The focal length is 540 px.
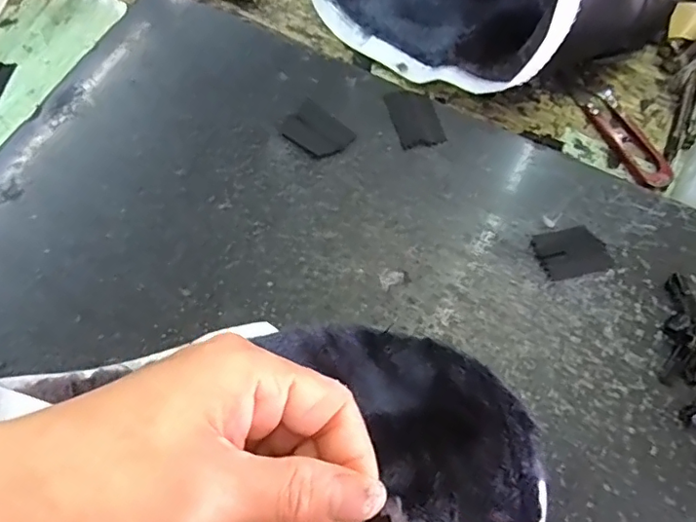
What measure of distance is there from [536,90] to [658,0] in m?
0.090

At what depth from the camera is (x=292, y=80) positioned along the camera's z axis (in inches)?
13.75

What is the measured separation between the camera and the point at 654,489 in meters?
0.259

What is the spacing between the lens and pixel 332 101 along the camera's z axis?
0.348m

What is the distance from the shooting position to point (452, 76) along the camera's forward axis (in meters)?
0.366

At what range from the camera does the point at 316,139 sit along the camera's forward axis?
0.336 meters

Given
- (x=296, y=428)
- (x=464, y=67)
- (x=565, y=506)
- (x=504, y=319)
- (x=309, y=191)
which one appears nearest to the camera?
(x=296, y=428)

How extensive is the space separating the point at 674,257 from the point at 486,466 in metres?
0.168

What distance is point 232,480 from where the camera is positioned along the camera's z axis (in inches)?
5.60

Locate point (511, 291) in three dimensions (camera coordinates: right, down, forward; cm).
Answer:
(9.0, 1.7, 29.9)

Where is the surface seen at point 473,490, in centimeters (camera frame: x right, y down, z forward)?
(5.2, 9.6, 22.8)

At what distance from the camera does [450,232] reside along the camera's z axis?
0.314m

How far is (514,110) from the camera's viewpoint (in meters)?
0.378

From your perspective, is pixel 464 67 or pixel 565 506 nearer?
pixel 565 506

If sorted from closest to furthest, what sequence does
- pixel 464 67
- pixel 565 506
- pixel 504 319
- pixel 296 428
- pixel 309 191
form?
pixel 296 428 → pixel 565 506 → pixel 504 319 → pixel 309 191 → pixel 464 67

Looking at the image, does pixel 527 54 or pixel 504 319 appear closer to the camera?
pixel 504 319

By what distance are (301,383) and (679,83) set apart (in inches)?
14.17

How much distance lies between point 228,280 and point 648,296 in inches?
9.11

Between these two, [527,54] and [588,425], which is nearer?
[588,425]

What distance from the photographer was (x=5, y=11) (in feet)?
1.364

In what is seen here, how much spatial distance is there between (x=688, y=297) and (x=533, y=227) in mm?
90

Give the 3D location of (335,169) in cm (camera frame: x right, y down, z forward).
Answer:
(-0.7, -5.5, 33.0)

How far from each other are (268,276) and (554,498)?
18.2 cm
